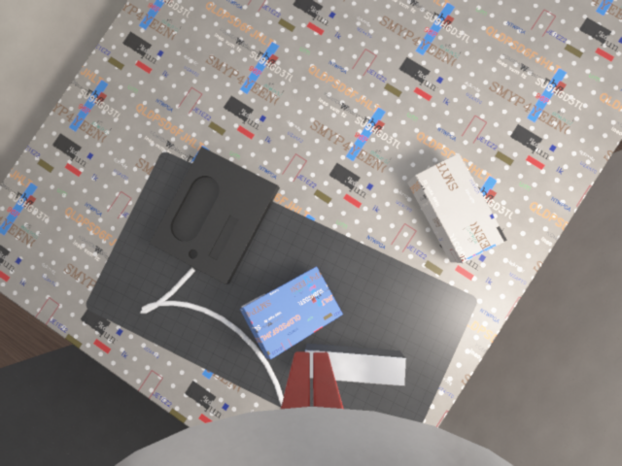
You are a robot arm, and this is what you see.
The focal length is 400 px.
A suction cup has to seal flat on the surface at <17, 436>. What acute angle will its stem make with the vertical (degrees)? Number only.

90

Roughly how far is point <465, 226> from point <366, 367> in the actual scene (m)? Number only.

0.214

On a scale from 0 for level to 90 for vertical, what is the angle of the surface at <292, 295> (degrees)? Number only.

22

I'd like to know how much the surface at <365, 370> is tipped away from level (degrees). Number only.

0

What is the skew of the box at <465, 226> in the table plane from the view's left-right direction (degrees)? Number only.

63

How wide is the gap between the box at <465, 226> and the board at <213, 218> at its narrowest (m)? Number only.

0.177

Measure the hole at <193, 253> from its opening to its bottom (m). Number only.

0.007

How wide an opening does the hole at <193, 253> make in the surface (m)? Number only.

0.013

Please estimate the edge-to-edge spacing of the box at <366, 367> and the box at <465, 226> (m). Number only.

0.138

